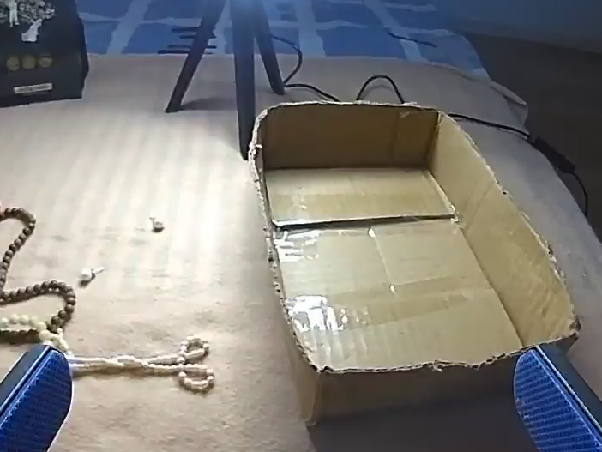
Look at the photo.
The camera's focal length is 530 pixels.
(1) Which side of the image should the black printed bag at (x=5, y=36) move toward to become horizontally centred?
Solution: right
(2) Look at the cardboard box at (x=415, y=280): is the black printed bag at (x=5, y=36) to its left or its right in the photo?
Solution: left
(3) Can you confirm whether the cardboard box at (x=415, y=280) is narrower than 80 mm?
Solution: no
(4) If the black printed bag at (x=5, y=36) were slid to the cardboard box at (x=415, y=280), which way would it move in the image, down or up?
Solution: down
